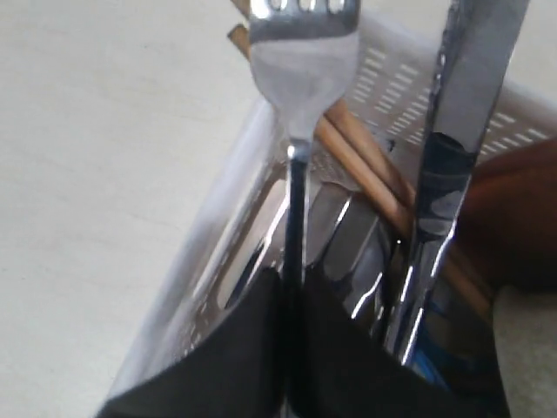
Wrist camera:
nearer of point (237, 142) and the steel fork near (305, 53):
The steel fork near (305, 53).
